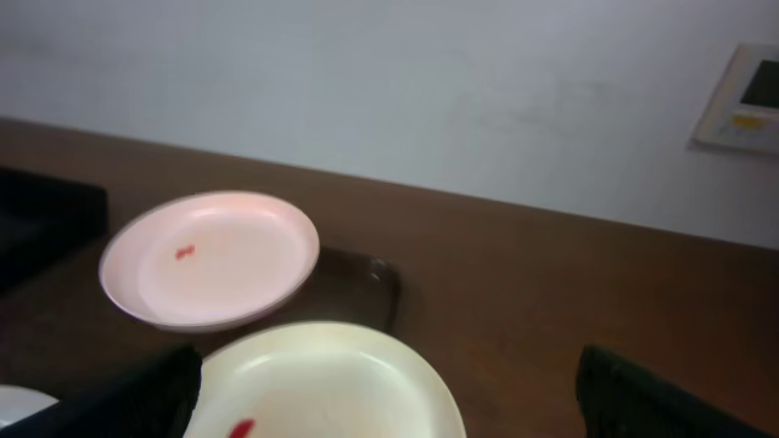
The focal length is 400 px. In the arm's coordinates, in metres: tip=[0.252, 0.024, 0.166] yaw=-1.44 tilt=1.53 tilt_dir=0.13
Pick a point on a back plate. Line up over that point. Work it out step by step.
Back plate: pixel (209, 258)
Going straight down, the gripper lands: below the image
Offset right in the image ~ -0.161 m
Offset up in the image ~ 0.257 m
Image right, in the arm's axes = (cos(yaw), sin(yaw)) = (cos(-1.44), sin(-1.44)) = (0.130, -0.991)
Image up, in the arm's axes = (-sin(yaw), cos(yaw)) = (0.991, 0.130)
Move = offset right * image right + offset up * image up = -0.161 * (0.130, -0.991) + 0.257 * (0.991, 0.130) = (0.234, 0.193) m
New position = tip + move = (0.252, 0.024) + (0.234, 0.193) = (0.486, 0.217) m
Length of the move = sqrt(0.234**2 + 0.193**2) = 0.303 m
Lined up already (within 0.02 m)? 0.303 >= 0.02, so no
